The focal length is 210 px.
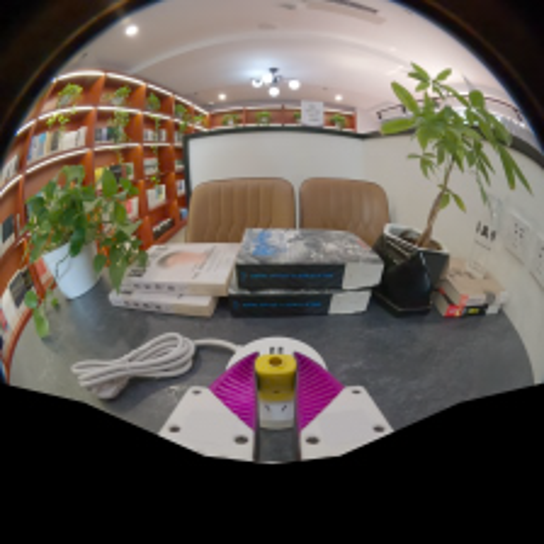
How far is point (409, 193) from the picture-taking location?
73.0 cm

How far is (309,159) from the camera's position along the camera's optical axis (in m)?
1.163

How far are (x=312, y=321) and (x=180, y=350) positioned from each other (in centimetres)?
17.9

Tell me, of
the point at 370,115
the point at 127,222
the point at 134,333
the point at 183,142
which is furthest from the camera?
the point at 370,115

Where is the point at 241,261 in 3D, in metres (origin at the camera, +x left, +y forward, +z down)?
(0.039, 0.269, -0.013)

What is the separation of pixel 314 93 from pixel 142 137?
3113mm

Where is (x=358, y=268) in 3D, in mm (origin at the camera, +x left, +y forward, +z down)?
(-115, 270, -4)

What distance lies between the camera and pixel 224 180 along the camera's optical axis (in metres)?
0.755

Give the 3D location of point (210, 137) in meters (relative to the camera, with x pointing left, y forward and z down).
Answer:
(0.394, 1.103, -0.846)

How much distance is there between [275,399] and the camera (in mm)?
149

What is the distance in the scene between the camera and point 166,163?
2.562 metres

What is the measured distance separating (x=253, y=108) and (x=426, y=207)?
4.462 m

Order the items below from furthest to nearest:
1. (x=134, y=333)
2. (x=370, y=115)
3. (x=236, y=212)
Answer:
(x=370, y=115) → (x=236, y=212) → (x=134, y=333)

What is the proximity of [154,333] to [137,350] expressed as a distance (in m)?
0.071

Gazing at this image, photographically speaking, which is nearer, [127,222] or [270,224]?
[127,222]

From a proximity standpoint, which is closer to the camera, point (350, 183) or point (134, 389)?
point (134, 389)

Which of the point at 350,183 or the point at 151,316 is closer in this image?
the point at 151,316

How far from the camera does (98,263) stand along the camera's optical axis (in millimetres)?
309

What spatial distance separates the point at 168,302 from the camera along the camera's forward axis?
294 millimetres

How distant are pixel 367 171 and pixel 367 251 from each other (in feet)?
3.574

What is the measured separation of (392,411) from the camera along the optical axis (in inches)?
6.23

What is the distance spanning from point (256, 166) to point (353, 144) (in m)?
0.638

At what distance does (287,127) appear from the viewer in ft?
3.496
